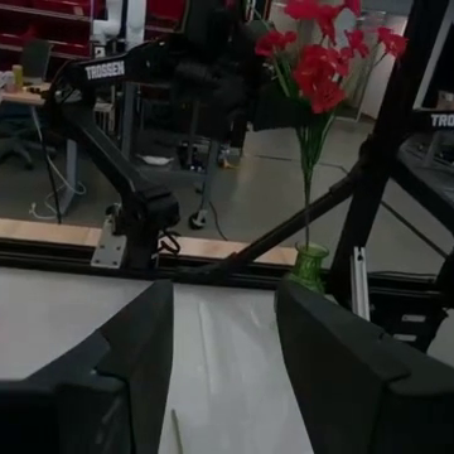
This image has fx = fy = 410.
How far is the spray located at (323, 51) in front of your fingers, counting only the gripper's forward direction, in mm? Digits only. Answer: 374
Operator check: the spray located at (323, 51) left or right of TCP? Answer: right
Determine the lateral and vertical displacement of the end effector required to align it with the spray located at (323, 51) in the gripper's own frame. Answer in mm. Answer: right 127, then up 88
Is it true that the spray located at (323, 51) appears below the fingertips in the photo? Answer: no
